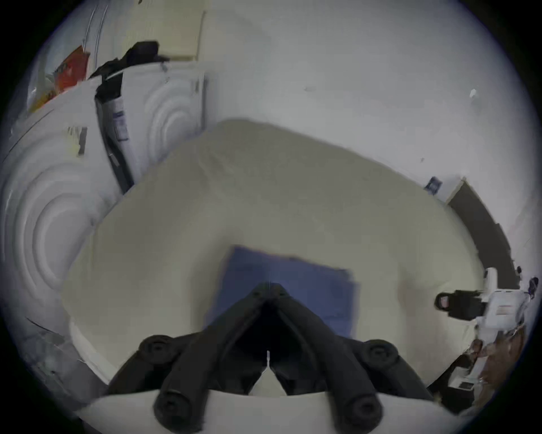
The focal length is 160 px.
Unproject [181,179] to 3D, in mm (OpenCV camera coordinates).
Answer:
(-261, -111, 409)

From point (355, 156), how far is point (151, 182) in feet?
3.617

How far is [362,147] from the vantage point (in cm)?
87.9

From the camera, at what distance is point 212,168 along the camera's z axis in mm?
474

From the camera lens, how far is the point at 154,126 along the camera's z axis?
46.0cm

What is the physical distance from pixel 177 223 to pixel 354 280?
1.356 feet

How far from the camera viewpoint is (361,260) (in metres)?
0.347

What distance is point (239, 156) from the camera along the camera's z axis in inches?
21.83

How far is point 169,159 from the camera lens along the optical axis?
0.468 m

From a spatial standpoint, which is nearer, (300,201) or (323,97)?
(300,201)

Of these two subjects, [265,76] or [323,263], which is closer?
[323,263]

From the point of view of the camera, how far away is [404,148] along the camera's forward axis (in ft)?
2.587

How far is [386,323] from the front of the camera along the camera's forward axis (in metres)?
0.249

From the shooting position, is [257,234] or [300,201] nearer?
[257,234]

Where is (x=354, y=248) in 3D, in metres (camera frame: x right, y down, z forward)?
(0.211, 0.078, 0.370)

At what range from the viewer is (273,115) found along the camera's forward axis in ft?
2.809

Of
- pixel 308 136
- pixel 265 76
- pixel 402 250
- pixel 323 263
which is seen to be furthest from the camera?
pixel 308 136

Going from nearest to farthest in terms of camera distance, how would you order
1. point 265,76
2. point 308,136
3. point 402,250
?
point 402,250, point 265,76, point 308,136

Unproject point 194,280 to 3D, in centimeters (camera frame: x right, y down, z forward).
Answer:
(-13.8, 11.3, 25.1)

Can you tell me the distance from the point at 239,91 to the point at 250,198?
81.2 cm

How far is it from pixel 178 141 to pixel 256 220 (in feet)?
2.147

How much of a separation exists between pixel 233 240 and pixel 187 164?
12.93 inches

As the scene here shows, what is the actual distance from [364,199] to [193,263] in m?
0.588
